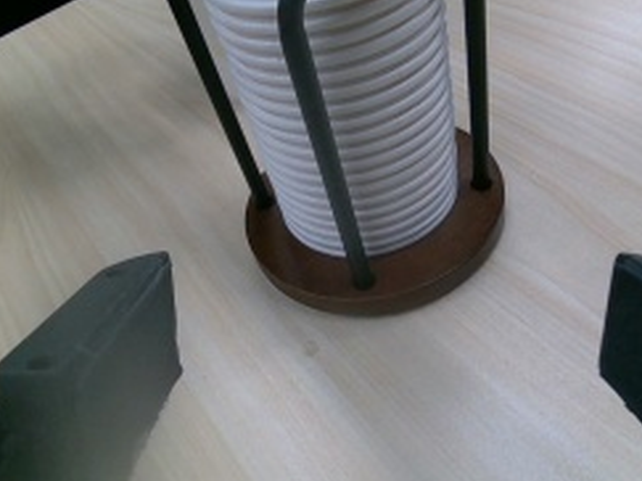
Query: Which has the larger depth value, the surface at (64,294) or the surface at (413,331)?
Result: The surface at (64,294)
Query: Calculate the distance from the surface at (46,196) to the surface at (165,410). (in mm)
Result: Roughly 159 mm
Query: What depth does the camera see the surface at (165,410) at, in mm?
Result: Roughly 205 mm
